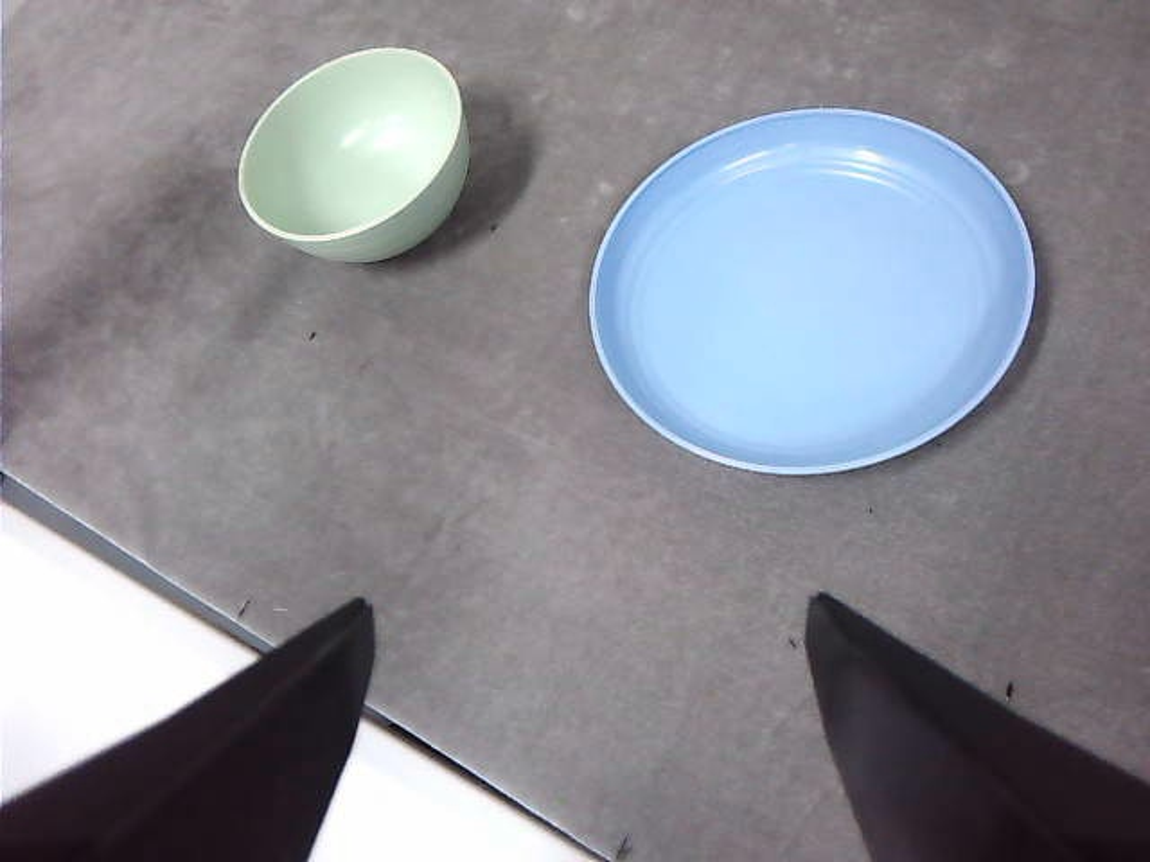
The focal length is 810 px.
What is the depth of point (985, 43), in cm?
44.0
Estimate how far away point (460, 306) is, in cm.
45.6
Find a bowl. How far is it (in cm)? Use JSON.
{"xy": [356, 155], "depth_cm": 50.9}
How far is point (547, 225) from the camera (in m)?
0.465
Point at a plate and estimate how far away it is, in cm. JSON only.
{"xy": [811, 288], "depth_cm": 39.9}
